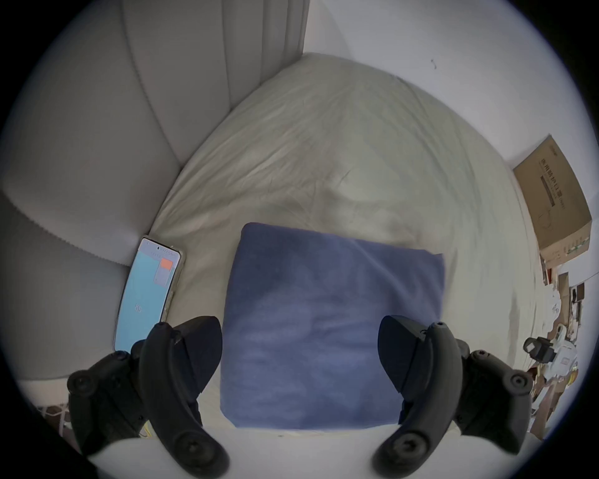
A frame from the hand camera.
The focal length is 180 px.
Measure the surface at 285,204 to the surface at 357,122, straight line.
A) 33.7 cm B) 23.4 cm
B) 23.4 cm
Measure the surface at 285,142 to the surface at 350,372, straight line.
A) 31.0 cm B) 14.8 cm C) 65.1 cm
A) 31.0 cm
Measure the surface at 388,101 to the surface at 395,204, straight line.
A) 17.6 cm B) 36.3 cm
B) 36.3 cm
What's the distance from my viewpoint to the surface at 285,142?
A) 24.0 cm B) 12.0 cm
A) 24.0 cm
